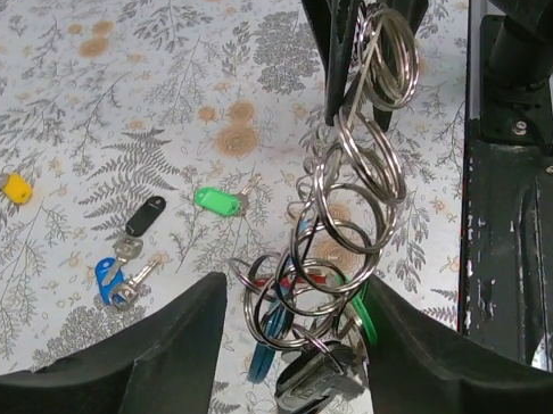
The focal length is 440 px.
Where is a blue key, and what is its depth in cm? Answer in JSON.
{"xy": [105, 265], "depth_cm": 40.4}
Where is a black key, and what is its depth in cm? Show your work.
Location: (142, 220)
Opposite edges: (129, 235), (161, 198)
Size in the image = sqrt((161 - 129)**2 + (235 - 198)**2) = 49 px
Actual size ~ 4.7 cm
Depth = focal length * actual size / size in the image = 440 * 4.7 / 49 = 42.2 cm
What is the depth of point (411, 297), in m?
0.371
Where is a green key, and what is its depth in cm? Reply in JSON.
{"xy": [211, 198], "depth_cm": 43.2}
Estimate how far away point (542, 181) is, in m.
0.416
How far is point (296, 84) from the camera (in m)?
0.509
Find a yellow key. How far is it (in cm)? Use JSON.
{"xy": [16, 189], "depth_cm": 45.1}
